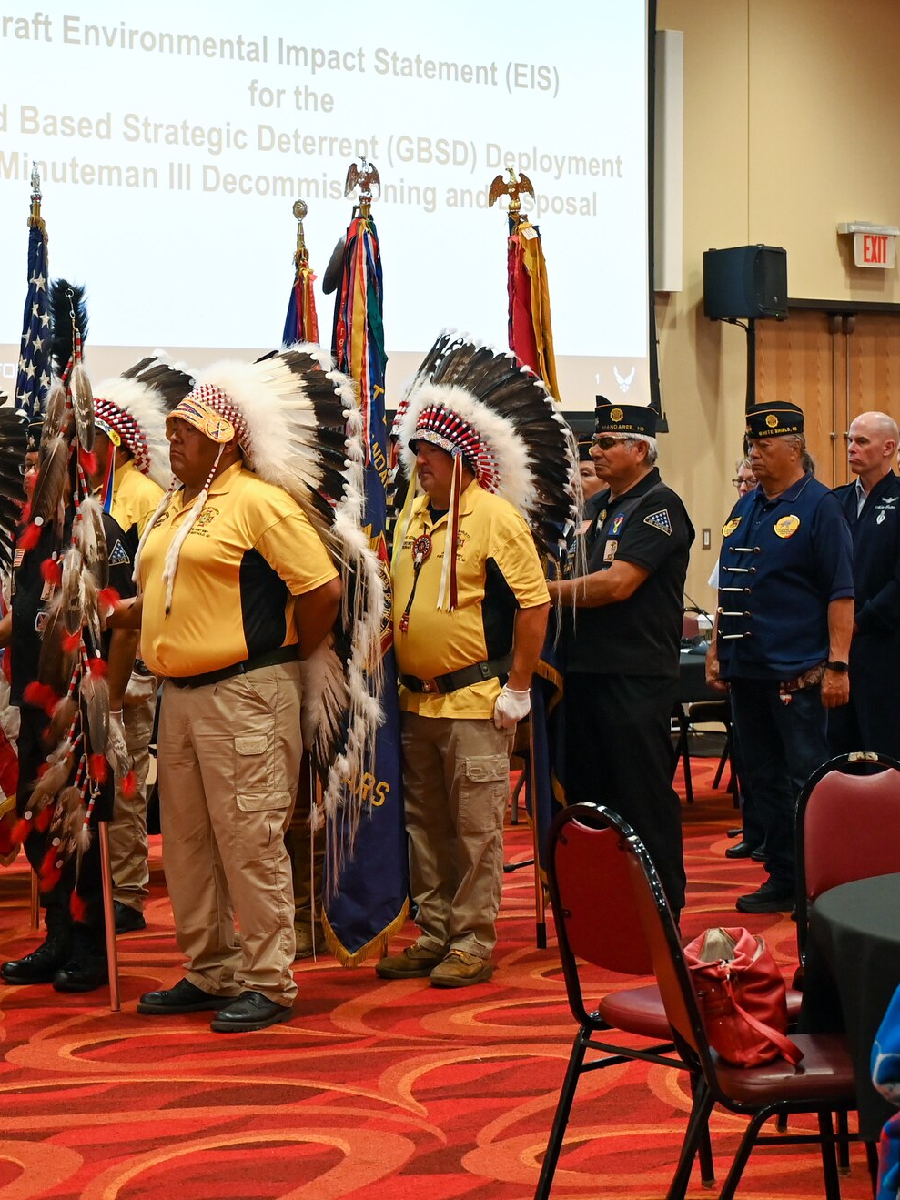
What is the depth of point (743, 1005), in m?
3.68
